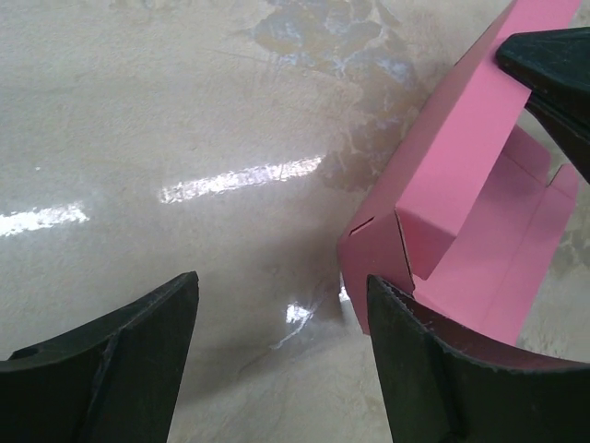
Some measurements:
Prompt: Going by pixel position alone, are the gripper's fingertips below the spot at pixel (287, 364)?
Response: no

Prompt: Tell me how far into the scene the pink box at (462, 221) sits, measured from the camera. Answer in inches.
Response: 4.7

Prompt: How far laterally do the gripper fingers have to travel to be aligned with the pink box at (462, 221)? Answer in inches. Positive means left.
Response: -2.4

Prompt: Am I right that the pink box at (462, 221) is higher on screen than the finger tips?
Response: yes

